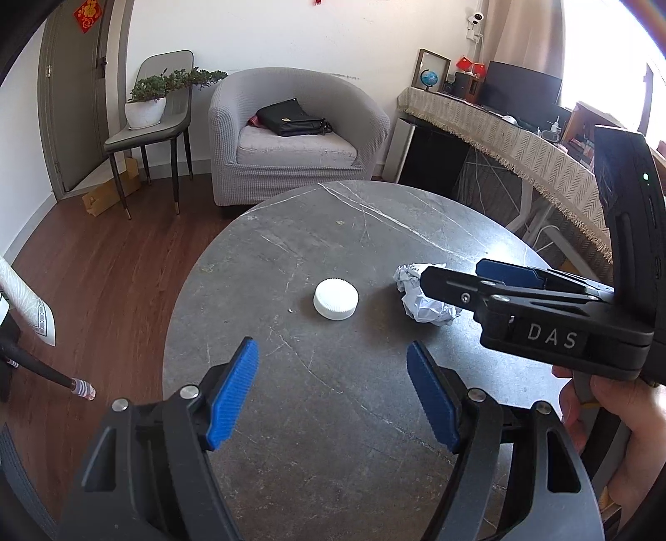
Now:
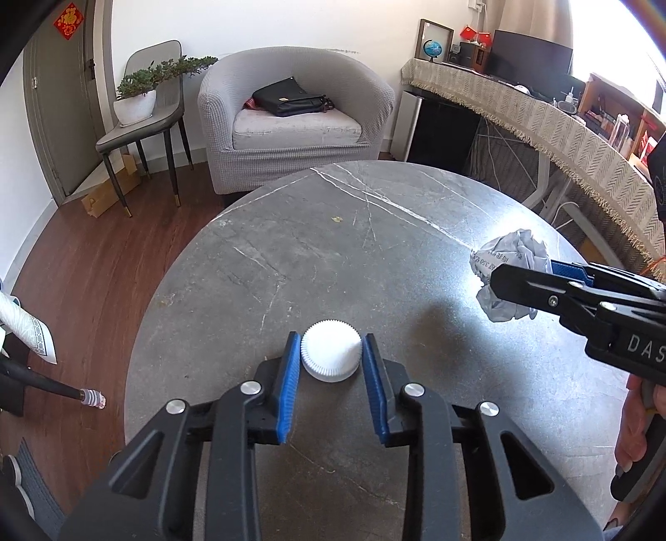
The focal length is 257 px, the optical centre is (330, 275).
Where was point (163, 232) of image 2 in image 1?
[162, 237]
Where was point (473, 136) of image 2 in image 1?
[462, 164]
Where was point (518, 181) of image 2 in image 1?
[503, 206]
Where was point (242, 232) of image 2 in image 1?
[267, 225]
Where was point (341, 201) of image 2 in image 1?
[343, 209]
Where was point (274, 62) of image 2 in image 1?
[279, 83]
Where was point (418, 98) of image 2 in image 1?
[412, 126]
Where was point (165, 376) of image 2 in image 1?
[206, 321]
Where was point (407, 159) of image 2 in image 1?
[397, 182]
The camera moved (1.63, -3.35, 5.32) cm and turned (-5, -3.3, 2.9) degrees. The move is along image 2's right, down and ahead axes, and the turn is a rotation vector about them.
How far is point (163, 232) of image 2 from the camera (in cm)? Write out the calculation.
Same point in image 1: (162, 237)
Lens distortion: too large to triangulate
Depth by eye ≈ 91.3 cm
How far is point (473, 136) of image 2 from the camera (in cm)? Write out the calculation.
Same point in image 1: (462, 164)
Lens distortion: too large to triangulate
Depth by eye ≈ 124.9 cm
